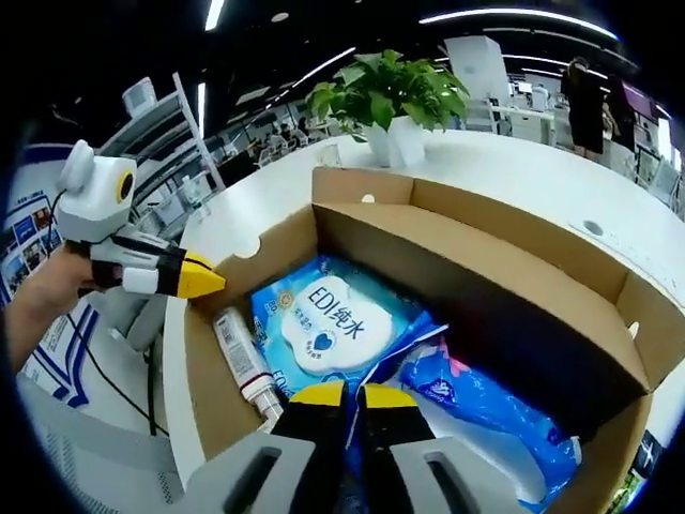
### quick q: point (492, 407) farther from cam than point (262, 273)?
no

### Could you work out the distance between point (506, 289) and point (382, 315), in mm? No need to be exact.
92

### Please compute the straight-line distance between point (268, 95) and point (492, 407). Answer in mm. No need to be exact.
6526

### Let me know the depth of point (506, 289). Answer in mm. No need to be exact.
85

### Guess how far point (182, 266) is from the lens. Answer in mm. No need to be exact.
148

